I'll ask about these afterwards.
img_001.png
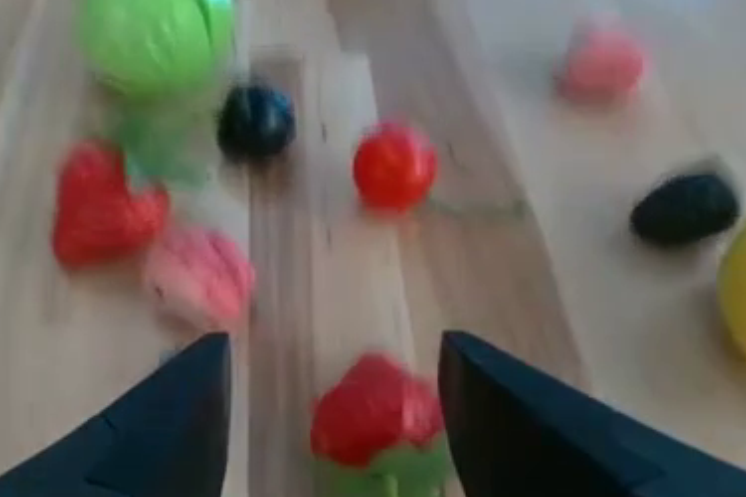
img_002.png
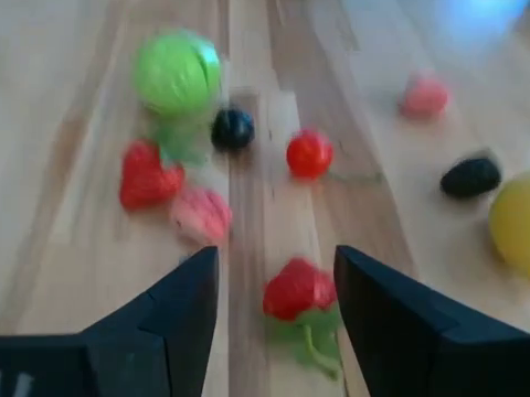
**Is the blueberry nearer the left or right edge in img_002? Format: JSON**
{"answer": "right"}

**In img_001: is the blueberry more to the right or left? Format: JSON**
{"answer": "right"}

